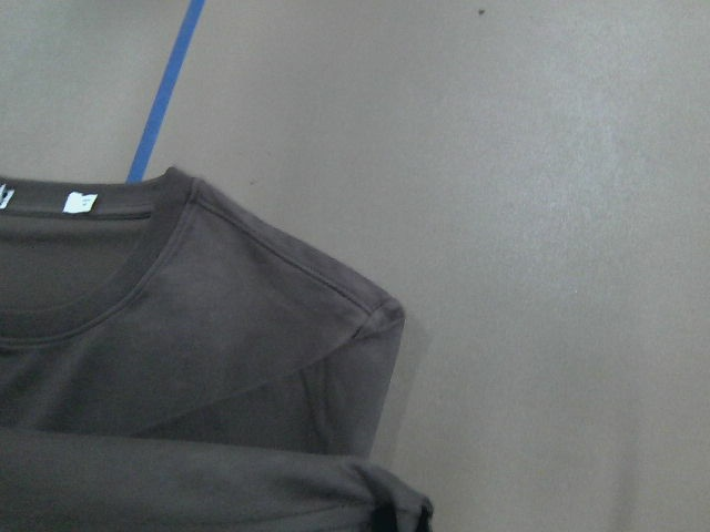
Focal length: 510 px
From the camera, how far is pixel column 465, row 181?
0.29 metres

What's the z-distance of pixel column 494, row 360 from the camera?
0.27 metres

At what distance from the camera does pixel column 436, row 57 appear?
0.31 metres

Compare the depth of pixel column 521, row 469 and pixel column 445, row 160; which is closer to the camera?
pixel column 521, row 469

